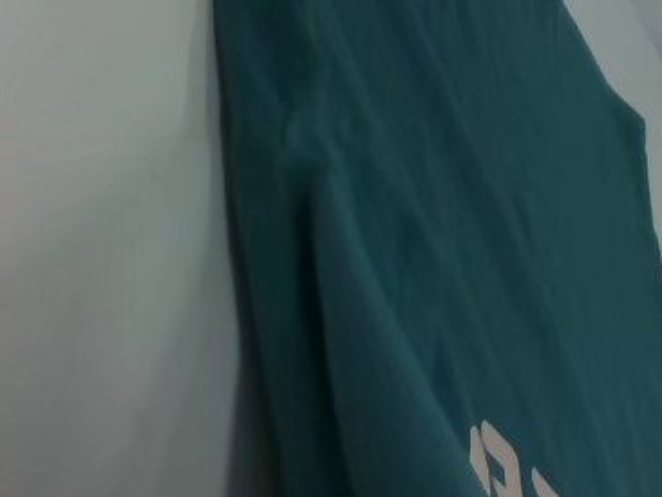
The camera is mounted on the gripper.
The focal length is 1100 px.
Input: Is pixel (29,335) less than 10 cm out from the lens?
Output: no
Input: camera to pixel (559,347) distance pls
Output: about 49.6 cm
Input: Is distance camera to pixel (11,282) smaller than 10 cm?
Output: no
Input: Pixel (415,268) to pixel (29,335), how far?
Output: about 16.2 cm
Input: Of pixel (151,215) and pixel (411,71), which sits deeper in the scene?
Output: pixel (411,71)
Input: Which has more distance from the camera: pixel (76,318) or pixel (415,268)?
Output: pixel (415,268)
